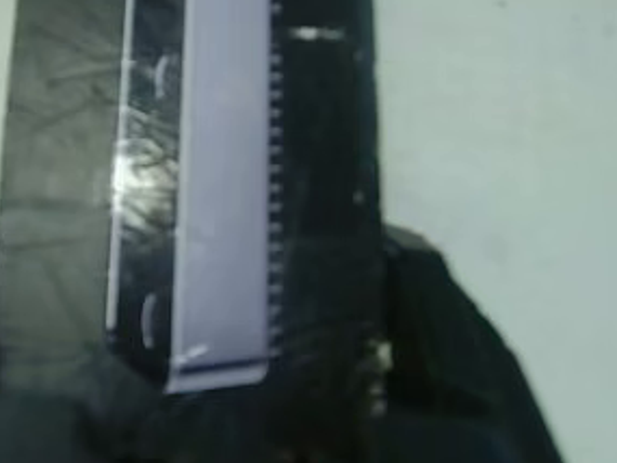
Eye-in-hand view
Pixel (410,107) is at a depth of 17.8 cm.
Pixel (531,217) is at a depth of 17.8 cm.
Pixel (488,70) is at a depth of 19.5 cm.
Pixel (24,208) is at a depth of 8.2 cm.
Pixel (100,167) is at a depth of 8.6 cm.
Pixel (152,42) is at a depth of 9.3 cm.
